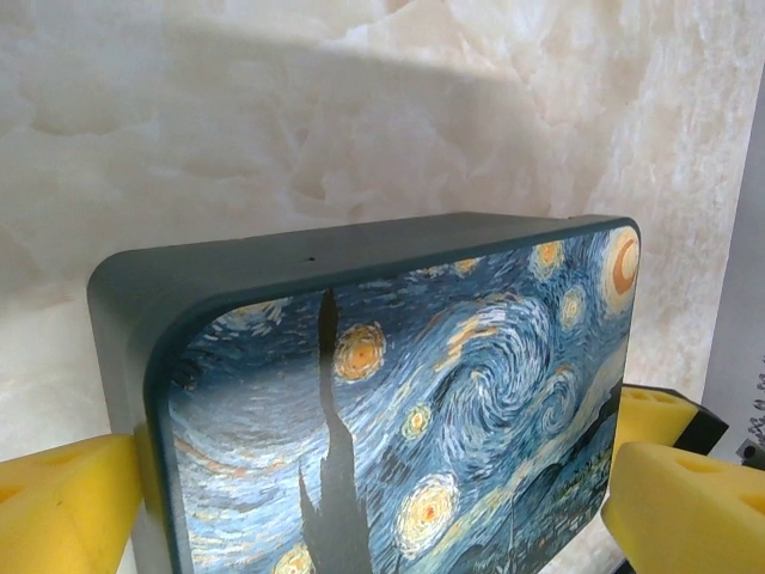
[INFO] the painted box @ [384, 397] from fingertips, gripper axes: Right 0.1 centimeters, up 0.6 centimeters, forward 1.3 centimeters
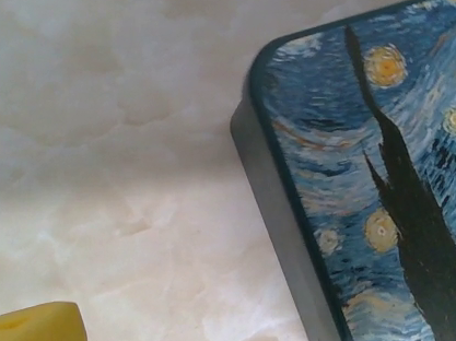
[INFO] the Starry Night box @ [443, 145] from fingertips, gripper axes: Right 4.4 centimeters, up 2.3 centimeters, forward 4.9 centimeters
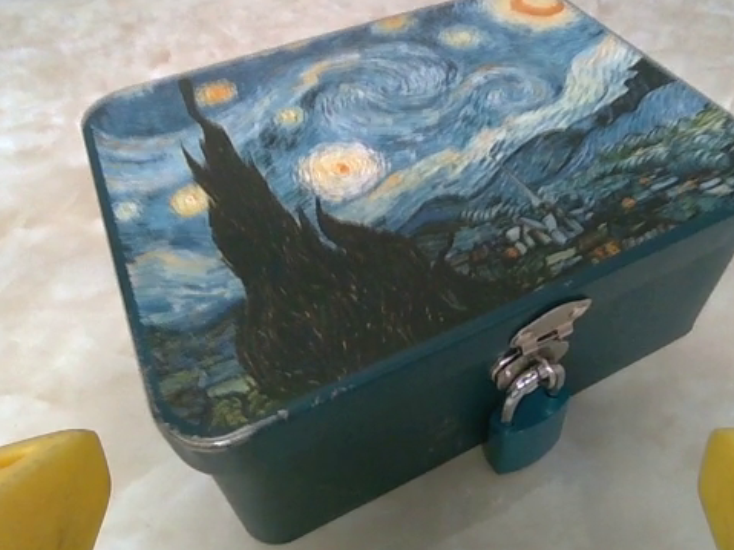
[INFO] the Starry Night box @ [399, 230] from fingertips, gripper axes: Left 0.1 centimeters, up 0.8 centimeters, forward 6.6 centimeters
